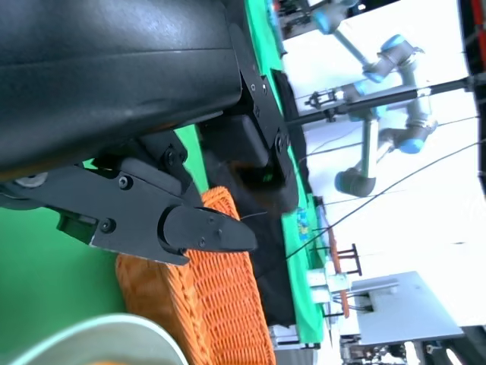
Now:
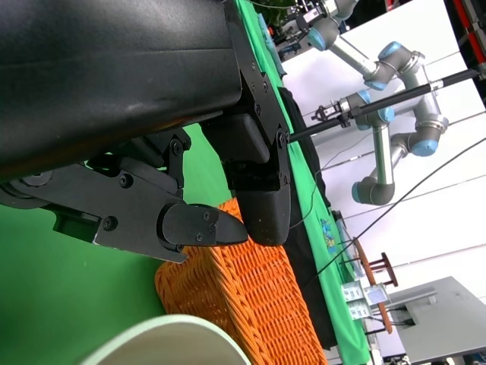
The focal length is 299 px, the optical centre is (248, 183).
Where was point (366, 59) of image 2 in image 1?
[367, 50]
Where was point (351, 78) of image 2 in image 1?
[350, 67]
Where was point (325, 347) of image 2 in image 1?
[284, 325]
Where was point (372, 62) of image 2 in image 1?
[373, 53]
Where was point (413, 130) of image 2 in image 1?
[403, 127]
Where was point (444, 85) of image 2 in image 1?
[433, 92]
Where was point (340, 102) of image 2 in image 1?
[335, 90]
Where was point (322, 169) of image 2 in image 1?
[309, 154]
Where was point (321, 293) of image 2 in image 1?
[287, 276]
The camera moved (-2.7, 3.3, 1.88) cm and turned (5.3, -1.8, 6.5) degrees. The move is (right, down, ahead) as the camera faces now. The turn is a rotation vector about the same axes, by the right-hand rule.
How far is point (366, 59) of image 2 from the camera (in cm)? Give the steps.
In image 1: (367, 50)
Lens distortion: small
Corrected for the turn = (367, 50) rotated by (-5.3, 1.8, -6.5) degrees = (359, 68)
Parallax in y = 68 − 59 = 9 px, too small to triangulate
Depth ≈ 148.9 cm
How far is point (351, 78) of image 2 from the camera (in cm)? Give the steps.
In image 1: (350, 67)
Lens distortion: small
Corrected for the turn = (350, 67) rotated by (-5.3, 1.8, -6.5) degrees = (345, 86)
Parallax in y = 86 − 78 = 8 px, too small to triangulate
Depth ≈ 184.3 cm
